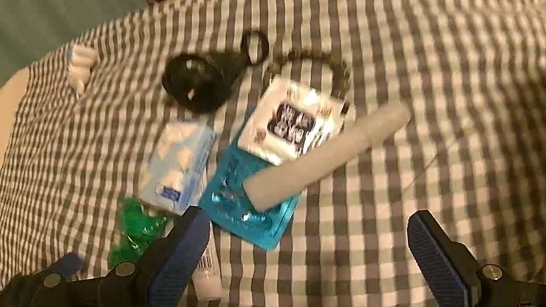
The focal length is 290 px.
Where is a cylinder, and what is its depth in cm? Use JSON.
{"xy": [328, 156], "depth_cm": 19.6}
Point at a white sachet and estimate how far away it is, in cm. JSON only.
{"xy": [296, 119], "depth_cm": 20.6}
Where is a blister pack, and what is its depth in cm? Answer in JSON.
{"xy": [245, 207], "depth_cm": 19.2}
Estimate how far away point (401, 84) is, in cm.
22.3
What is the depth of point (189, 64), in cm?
23.1
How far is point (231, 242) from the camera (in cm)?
19.0
